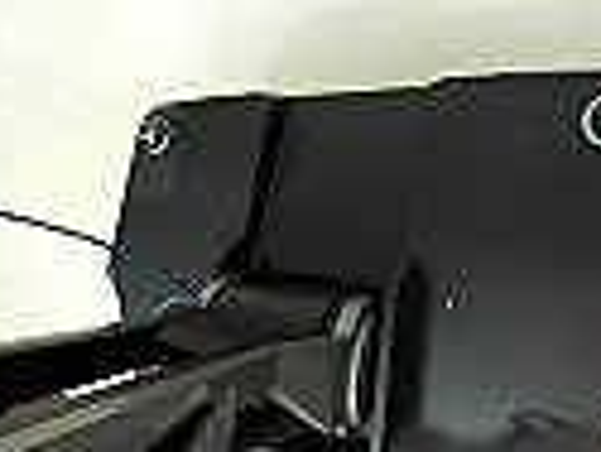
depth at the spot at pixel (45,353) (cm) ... 25.0
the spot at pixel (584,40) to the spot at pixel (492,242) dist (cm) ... 42.7
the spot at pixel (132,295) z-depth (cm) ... 59.4
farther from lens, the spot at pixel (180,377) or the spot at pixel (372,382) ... spot at pixel (372,382)
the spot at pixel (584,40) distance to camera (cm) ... 62.3
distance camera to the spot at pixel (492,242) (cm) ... 40.2
